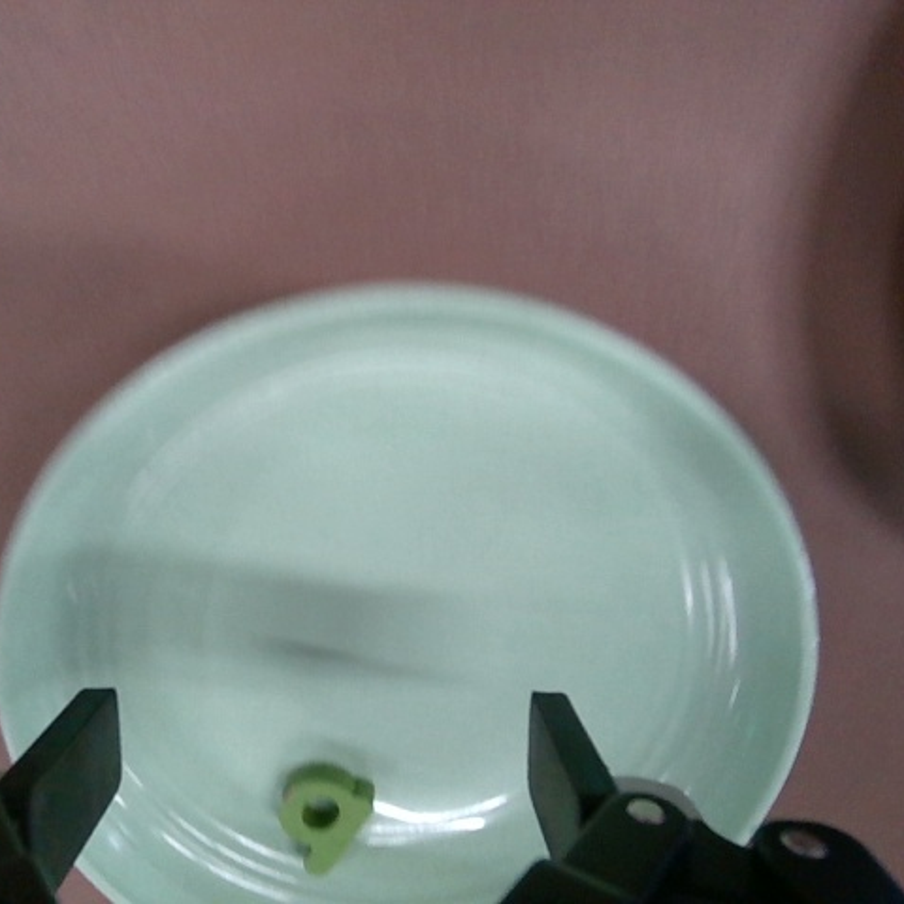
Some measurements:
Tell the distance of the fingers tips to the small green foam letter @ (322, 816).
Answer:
60 mm
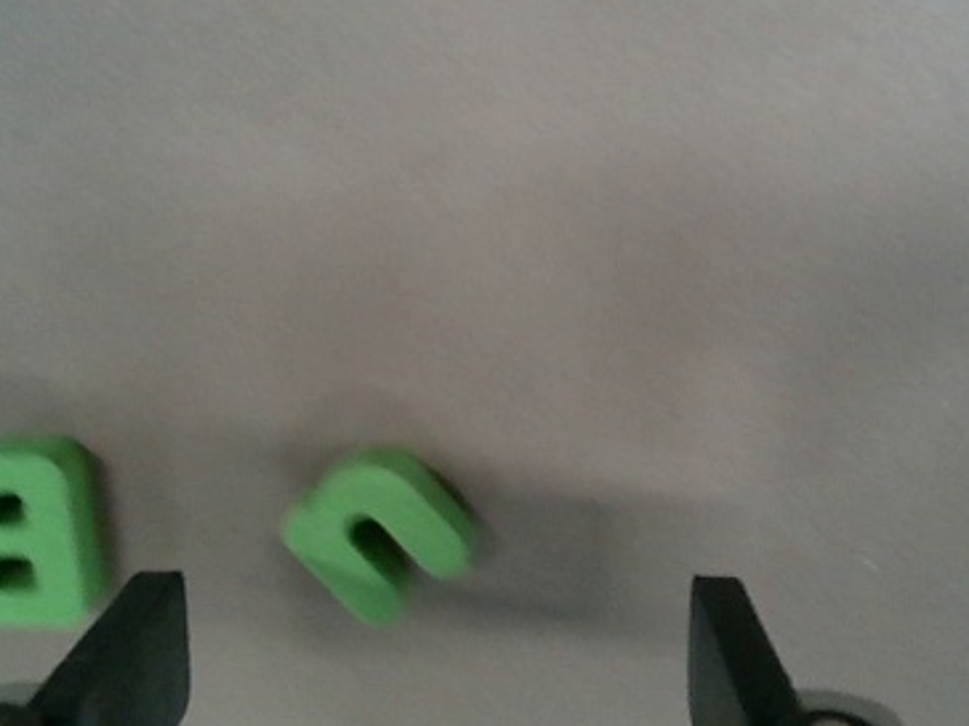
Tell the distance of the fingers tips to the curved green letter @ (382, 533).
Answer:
20 mm
